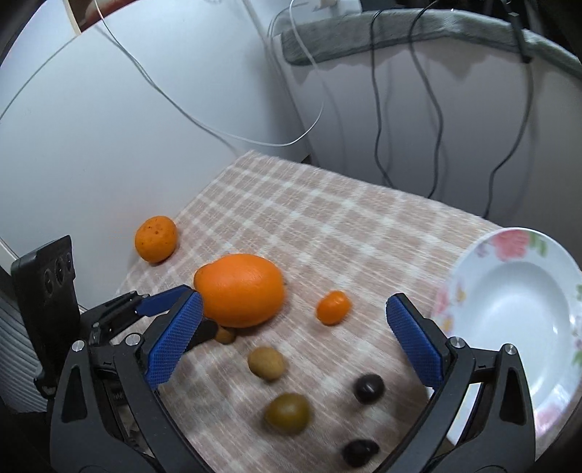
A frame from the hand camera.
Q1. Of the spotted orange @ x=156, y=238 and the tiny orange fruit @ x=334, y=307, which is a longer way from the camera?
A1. The spotted orange is further.

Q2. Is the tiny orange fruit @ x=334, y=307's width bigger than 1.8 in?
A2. No.

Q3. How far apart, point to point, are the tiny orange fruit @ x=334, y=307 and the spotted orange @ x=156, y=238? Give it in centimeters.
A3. Estimated: 25.2 cm.

